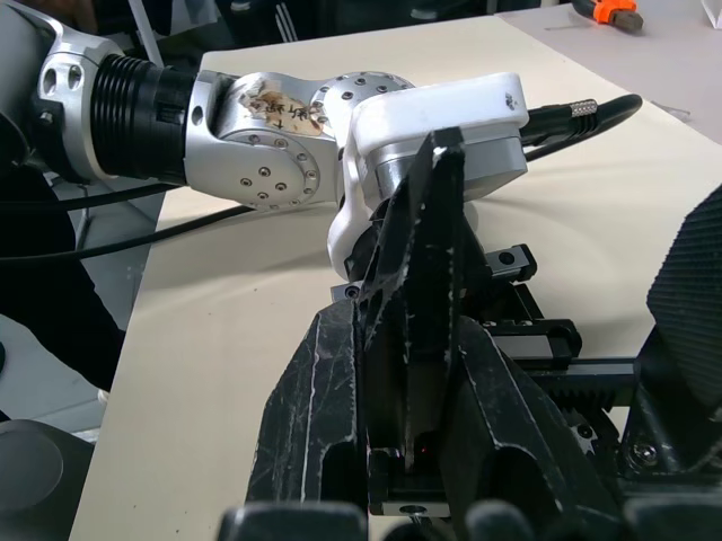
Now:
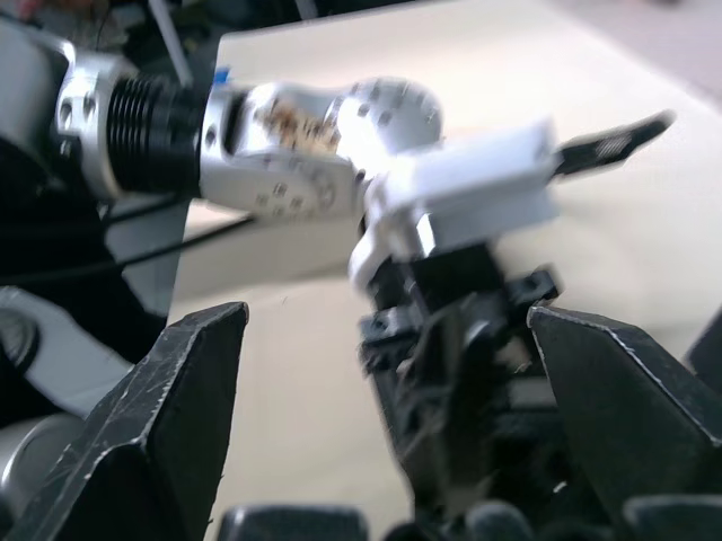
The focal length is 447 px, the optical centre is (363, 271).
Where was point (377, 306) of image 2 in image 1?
[351, 278]
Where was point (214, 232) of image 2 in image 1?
[190, 225]
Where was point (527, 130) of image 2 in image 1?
[499, 80]
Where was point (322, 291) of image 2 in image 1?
[296, 282]
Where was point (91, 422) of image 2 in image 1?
on the gripper
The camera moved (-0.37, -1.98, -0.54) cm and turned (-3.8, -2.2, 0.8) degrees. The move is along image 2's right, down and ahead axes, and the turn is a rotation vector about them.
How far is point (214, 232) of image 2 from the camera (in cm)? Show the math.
Same point in image 1: (190, 225)
Lens distortion: small
Corrected for the turn = (190, 225) rotated by (3.8, 2.2, -0.8) degrees = (207, 198)
Parallax in y = 198 − 232 = -34 px
Pixels from centre = 198 − 271 = -73 px
Depth = (focal length × move down − pixels from centre × move ahead) ÷ parallax = (447 × (-1.98) − (-73) × (-0.54)) ÷ (-34) = (-885.06 − 39.42) ÷ (-34) = -924.48 ÷ (-34) = 27.2 cm
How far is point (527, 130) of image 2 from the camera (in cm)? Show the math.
Same point in image 1: (499, 80)
Lens distortion: small
Corrected for the turn = (499, 80) rotated by (3.8, 2.2, -0.8) degrees = (520, 39)
Parallax in y = 39 − 130 = -91 px
Pixels from centre = 39 − 271 = -232 px
Depth = (focal length × move down − pixels from centre × move ahead) ÷ parallax = (447 × (-1.98) − (-232) × (-0.54)) ÷ (-91) = (-885.06 − 125.28) ÷ (-91) = -1010.34 ÷ (-91) = 11.1 cm
